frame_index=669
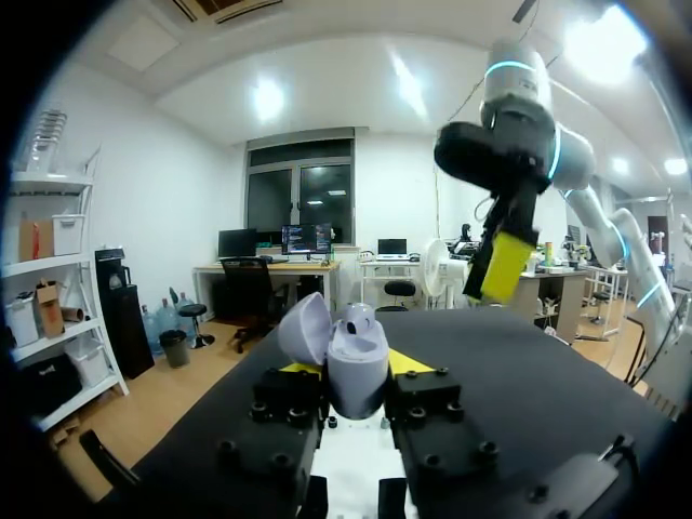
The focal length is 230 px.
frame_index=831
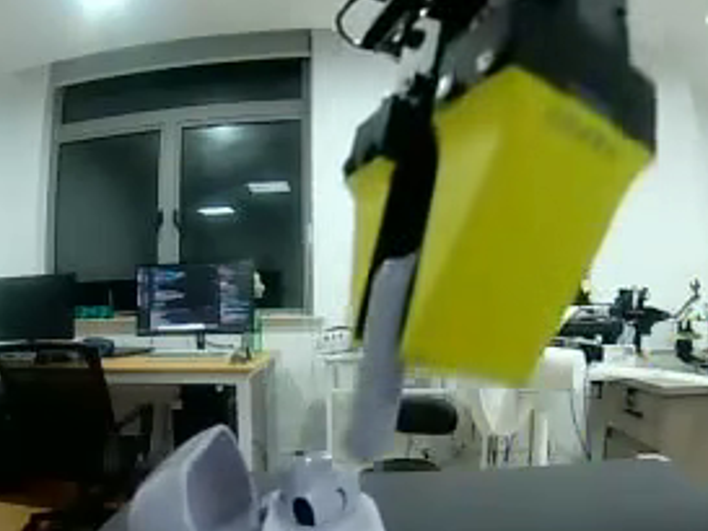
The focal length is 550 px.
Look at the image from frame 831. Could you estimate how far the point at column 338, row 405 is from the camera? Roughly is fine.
232 cm.

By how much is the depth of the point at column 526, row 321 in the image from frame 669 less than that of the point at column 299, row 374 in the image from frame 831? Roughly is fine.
212 cm.

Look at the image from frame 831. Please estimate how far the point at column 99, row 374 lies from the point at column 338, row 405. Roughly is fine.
107 cm.

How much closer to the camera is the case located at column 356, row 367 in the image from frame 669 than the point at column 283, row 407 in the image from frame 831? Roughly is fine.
251 cm.

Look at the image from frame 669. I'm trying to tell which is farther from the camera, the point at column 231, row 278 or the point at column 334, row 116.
The point at column 334, row 116.

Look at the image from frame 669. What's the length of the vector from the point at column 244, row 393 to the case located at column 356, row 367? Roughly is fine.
29 cm.

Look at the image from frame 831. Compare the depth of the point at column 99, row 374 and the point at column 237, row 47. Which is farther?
The point at column 237, row 47.

